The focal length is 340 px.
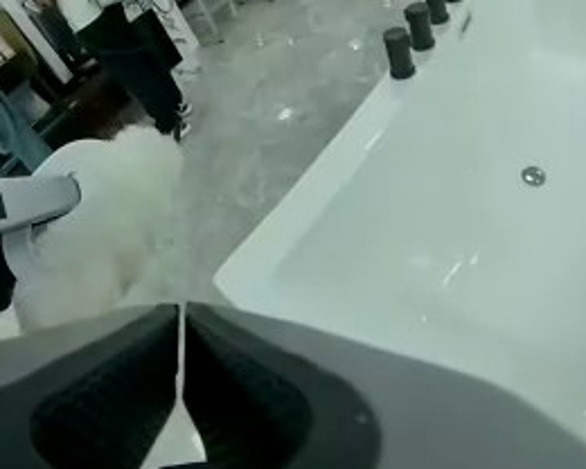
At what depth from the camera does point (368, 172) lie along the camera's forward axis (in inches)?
21.87

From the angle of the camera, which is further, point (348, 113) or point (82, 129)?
point (82, 129)

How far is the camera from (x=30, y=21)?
5.101 ft

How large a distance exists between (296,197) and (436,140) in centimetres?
33.4

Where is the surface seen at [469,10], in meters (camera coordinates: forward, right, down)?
(0.684, 0.445, -0.474)

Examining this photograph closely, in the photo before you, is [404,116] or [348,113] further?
[348,113]

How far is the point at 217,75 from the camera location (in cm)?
200.4

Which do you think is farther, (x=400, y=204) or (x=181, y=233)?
(x=181, y=233)

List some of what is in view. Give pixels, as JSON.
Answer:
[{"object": "tub", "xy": [580, 192]}]

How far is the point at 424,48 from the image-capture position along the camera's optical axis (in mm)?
611

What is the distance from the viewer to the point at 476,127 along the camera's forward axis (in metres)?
0.802

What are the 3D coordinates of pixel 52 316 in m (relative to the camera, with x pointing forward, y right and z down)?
(0.164, -0.128, 0.054)

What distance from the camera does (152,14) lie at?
1662 mm

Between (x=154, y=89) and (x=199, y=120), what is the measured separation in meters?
0.336

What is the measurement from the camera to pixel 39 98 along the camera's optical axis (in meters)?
1.779

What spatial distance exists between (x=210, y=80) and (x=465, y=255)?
1.817 meters

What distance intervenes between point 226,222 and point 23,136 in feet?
3.321

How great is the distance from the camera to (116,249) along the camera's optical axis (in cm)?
18.5
